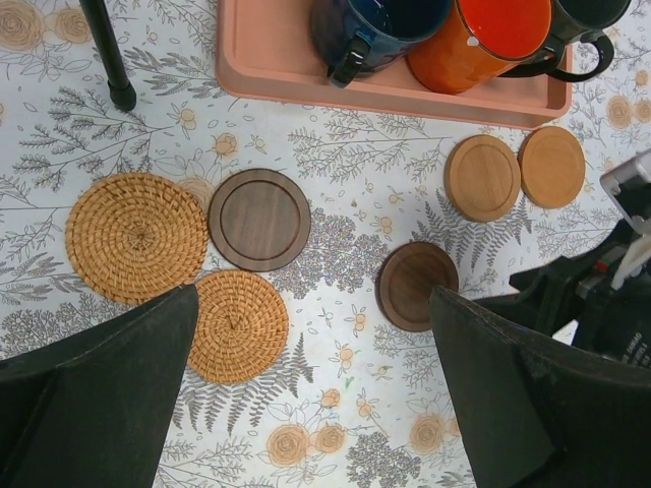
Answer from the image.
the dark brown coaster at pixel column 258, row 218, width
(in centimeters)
8.9 centimeters
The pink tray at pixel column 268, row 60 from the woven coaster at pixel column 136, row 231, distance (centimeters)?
18.0 centimeters
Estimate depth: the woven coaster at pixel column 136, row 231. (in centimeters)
32.0 centimeters
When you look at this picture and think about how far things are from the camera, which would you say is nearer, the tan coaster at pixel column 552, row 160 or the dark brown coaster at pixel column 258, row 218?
the dark brown coaster
